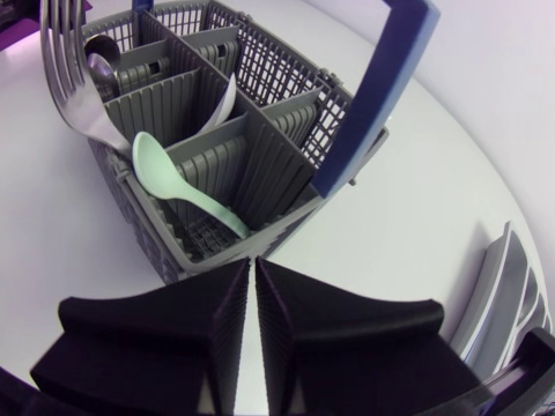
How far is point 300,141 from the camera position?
0.203 meters

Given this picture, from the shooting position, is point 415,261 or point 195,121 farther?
point 415,261

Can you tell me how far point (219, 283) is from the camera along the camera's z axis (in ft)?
0.250

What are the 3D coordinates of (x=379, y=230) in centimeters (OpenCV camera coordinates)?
(11.3, 2.5, 27.3)

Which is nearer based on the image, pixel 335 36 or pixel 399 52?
pixel 399 52

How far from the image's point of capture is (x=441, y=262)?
0.929ft

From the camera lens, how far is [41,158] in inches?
7.41

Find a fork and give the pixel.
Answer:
(75, 80)

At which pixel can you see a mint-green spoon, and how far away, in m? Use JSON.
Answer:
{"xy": [179, 184], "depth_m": 0.128}

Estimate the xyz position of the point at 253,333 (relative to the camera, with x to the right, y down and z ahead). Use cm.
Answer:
(-1.7, 9.9, 19.0)

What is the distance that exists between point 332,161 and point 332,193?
0.83 inches

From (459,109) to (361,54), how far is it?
28.0 cm

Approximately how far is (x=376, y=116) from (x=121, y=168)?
0.106 meters

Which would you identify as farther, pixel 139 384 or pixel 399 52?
pixel 399 52

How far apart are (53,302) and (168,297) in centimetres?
18.1

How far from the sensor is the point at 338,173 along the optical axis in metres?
0.110

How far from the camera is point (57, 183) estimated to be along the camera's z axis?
0.611ft

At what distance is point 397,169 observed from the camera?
1.087 feet

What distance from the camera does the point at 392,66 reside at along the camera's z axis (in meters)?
0.067
